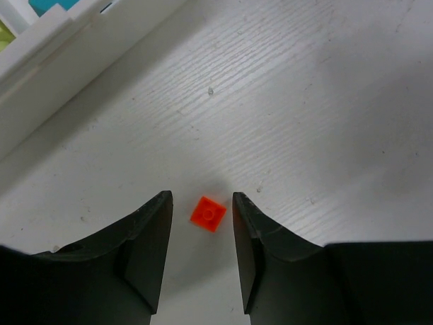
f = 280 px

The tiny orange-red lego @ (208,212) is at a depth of 6.3 in.
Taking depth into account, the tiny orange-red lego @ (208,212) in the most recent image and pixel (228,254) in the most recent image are 1.1 in apart.
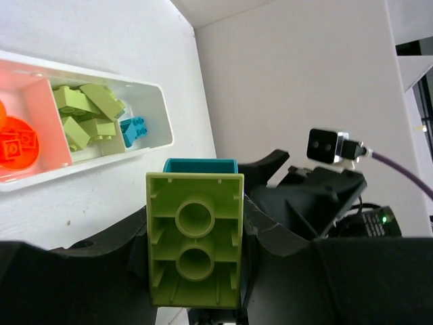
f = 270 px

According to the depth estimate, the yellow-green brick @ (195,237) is 3.7 in from the camera.
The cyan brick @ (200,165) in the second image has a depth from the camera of 4.7 in.
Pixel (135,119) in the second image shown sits 15.7 in from the camera.
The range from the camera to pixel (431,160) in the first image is 6.7 in.
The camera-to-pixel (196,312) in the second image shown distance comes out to 20.2 in.
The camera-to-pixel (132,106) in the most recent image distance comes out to 16.9 in.
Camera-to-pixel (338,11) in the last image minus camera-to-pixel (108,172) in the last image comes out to 15.3 in.
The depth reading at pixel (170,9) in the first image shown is 5.9 in.
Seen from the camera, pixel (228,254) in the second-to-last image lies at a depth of 6.5 in.
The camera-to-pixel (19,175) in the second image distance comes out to 9.3 in.
